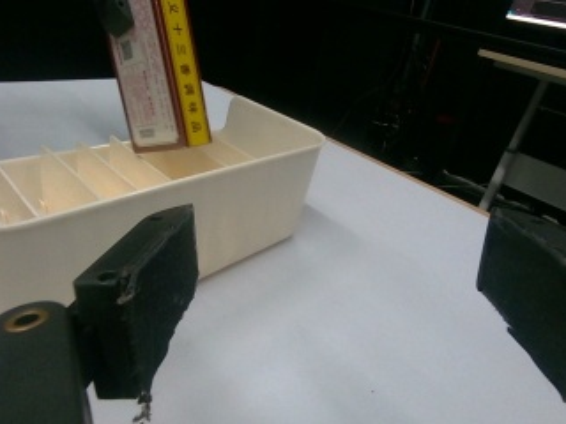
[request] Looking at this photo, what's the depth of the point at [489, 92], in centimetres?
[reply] Around 178.7 cm.
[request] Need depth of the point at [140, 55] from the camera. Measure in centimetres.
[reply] Around 23.9 cm.
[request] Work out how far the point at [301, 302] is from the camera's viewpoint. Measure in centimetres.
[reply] Around 27.7 cm.
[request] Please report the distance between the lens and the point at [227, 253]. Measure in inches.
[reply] Around 11.0 in.
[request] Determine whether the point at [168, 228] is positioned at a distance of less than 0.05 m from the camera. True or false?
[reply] False.
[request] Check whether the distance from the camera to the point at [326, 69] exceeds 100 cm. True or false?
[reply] True.
